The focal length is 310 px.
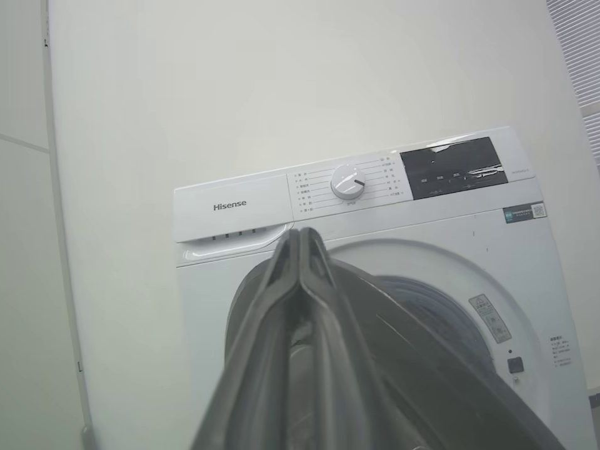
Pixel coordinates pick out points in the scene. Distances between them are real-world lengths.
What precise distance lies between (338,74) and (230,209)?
833 mm

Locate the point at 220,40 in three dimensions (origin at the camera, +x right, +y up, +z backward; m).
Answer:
(-0.307, 0.711, -1.166)

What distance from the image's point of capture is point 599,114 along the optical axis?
133.4cm

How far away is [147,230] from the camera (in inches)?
45.31

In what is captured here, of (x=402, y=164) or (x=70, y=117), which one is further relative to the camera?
(x=70, y=117)

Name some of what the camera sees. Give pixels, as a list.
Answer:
- door [429, 337]

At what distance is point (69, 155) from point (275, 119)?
2.673 ft

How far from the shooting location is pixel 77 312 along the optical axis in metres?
1.15

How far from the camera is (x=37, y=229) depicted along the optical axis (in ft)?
3.46

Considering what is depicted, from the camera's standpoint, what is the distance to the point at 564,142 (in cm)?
102.5

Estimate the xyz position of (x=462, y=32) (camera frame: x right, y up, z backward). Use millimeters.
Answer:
(603, 718, -1073)

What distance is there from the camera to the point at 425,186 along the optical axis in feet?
1.60

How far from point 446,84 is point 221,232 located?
1.01 metres

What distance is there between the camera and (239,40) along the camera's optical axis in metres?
1.16

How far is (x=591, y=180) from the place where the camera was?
3.309 feet

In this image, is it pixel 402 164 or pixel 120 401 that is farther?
pixel 120 401

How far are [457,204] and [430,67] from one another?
2.762ft

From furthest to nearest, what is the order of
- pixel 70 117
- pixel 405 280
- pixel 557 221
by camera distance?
pixel 70 117, pixel 557 221, pixel 405 280
